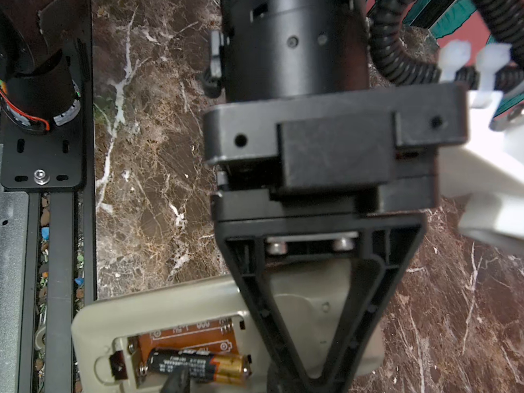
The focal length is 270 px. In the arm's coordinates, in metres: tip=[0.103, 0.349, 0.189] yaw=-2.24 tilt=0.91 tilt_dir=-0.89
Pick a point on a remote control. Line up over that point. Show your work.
Remote control: at (104, 333)
Going straight down, the gripper lands at: (212, 374)
Offset right in the picture ≈ -0.045 m
Offset up in the picture ≈ 0.014 m
Picture right, in the arm's axes = (cos(yaw), sin(yaw)) = (cos(-2.24), sin(-2.24)) = (-0.620, -0.784)
Picture up, in the arm's axes = (-sin(yaw), cos(yaw)) = (0.784, -0.620)
Move = offset right · picture right + offset up · picture up = -0.045 · (-0.620, -0.784) + 0.014 · (0.784, -0.620) = (0.039, 0.027) m
Goal = tip + move = (0.103, 0.349) + (0.039, 0.027) = (0.142, 0.376) m
Distance to move = √(0.039² + 0.027²) = 0.047 m
Lined up already (within 0.02 m)? 0.047 ≥ 0.02, so no
